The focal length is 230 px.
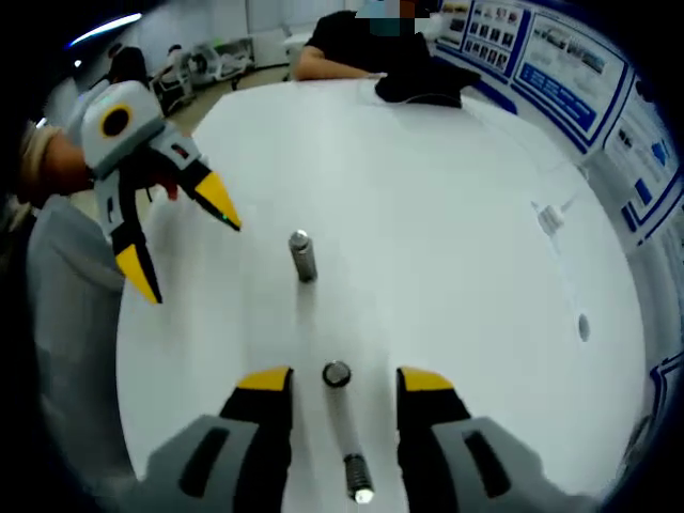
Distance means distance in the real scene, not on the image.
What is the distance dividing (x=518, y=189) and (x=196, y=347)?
0.48 meters

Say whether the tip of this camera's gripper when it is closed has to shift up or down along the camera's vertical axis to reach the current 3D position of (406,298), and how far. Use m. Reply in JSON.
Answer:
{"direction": "up", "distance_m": 0.032}

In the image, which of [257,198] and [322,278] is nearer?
[322,278]

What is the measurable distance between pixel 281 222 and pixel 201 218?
0.332 feet

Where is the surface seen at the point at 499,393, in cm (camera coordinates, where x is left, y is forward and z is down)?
(-14.1, 14.5, 11.9)

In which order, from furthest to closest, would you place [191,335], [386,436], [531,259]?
[531,259] > [191,335] > [386,436]

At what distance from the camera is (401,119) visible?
336 millimetres

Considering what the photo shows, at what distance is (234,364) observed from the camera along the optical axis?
15.2cm

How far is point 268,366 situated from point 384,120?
392 mm

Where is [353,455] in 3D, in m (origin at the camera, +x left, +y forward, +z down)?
(-0.006, 0.124, 0.144)

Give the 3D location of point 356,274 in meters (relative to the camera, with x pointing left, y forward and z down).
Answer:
(-0.009, 0.194, 0.008)

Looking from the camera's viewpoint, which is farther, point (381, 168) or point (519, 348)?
point (381, 168)

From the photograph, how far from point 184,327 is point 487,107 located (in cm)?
87.3

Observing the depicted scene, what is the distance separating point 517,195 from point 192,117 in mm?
3181

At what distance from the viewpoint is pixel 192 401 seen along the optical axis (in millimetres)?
131

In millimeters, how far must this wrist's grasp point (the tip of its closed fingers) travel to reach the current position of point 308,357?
48

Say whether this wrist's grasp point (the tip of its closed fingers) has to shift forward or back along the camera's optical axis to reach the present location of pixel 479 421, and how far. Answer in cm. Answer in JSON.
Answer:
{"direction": "back", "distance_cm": 7.3}

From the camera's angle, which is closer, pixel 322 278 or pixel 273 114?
pixel 322 278

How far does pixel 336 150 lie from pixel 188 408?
337 mm

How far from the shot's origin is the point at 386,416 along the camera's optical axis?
0.461ft

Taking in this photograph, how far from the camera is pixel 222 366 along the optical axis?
15.0 centimetres

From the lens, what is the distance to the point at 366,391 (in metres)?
0.15

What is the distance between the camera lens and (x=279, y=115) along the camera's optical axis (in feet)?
1.07

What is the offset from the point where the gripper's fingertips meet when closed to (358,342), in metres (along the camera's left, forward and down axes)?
(-0.006, 0.042, -0.001)

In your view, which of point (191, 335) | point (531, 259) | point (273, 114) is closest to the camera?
point (191, 335)

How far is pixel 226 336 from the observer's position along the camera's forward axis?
162mm

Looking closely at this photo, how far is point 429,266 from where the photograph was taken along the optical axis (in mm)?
201
